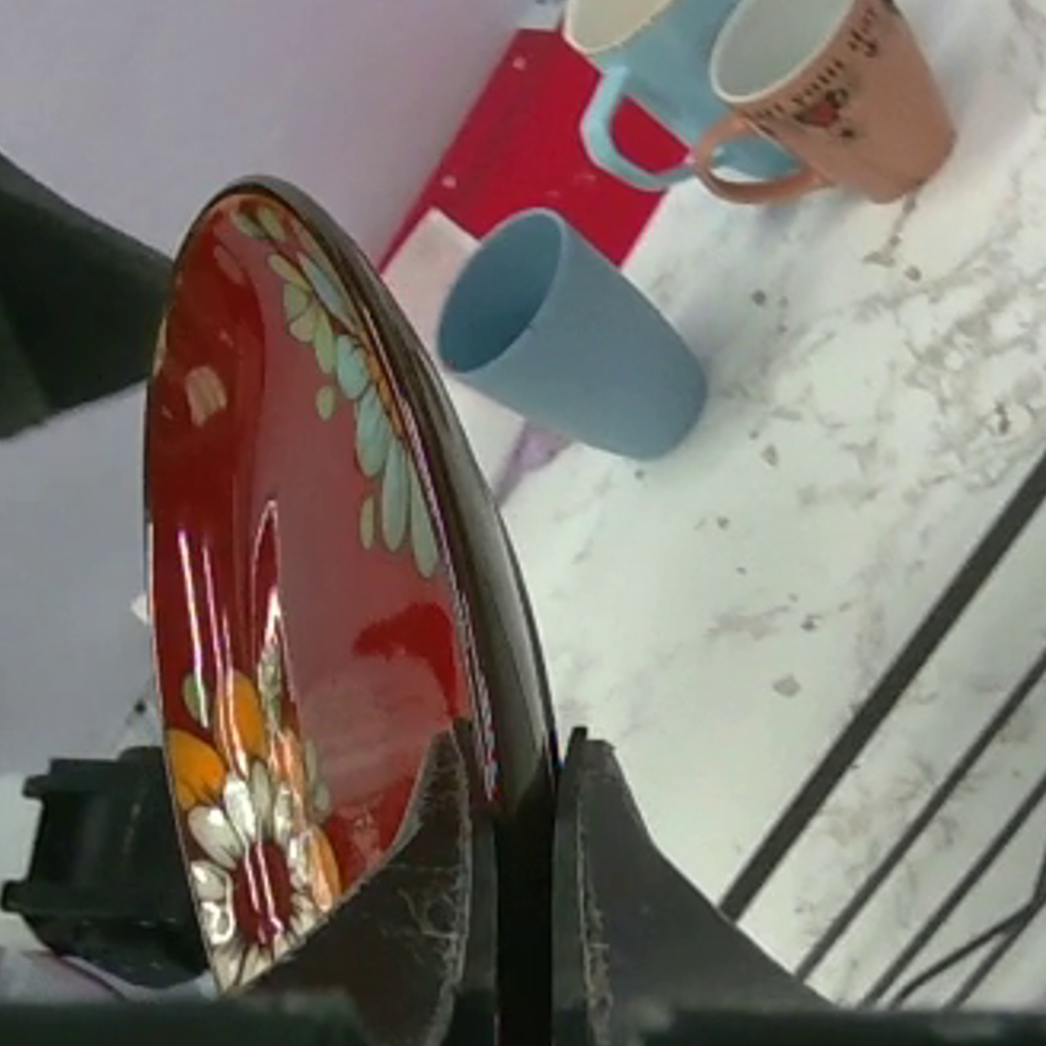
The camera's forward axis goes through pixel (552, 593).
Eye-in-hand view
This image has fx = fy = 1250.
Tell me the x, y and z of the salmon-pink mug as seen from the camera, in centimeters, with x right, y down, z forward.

9.6, -18.8, 44.7

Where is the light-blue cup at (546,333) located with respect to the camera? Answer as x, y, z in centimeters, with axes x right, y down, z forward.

-0.2, -10.0, 48.2

